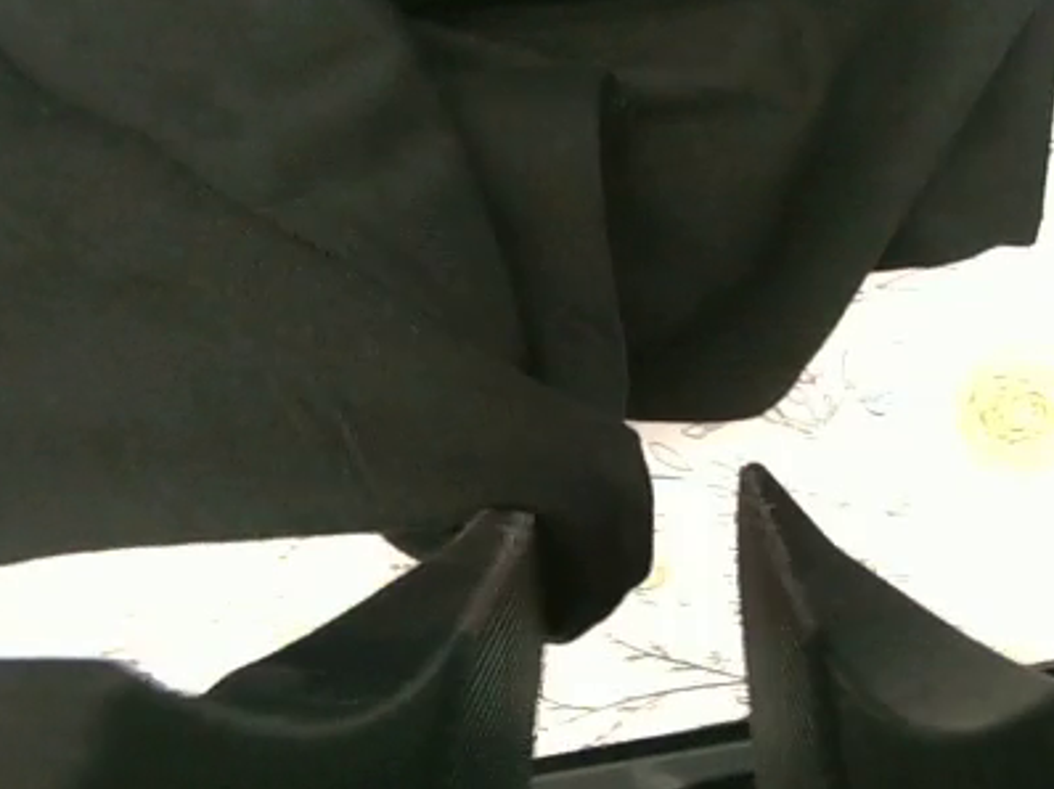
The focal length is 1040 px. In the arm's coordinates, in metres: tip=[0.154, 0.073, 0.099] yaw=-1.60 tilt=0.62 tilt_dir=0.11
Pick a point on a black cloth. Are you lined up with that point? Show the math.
Black cloth: pixel (340, 112)
Going straight down, the gripper lands at: (686, 348)
Error right in the picture ≈ -0.068 m
Error up in the picture ≈ 0.050 m
Picture right, in the arm's axes = (cos(yaw), sin(yaw)) = (cos(-1.60), sin(-1.60)) = (-0.029, -1.000)
Picture up, in the arm's axes = (-sin(yaw), cos(yaw)) = (1.000, -0.029)
Move = error right × picture right + error up × picture up = -0.068 × (-0.029, -1.000) + 0.050 × (1.000, -0.029) = (0.052, 0.067) m
New position = tip + move = (0.154, 0.073) + (0.052, 0.067) = (0.206, 0.140) m
Distance to move = √(0.052² + 0.067²) = 0.085 m
Lined up (within 0.02 m)? 0.085 ≥ 0.02, so no
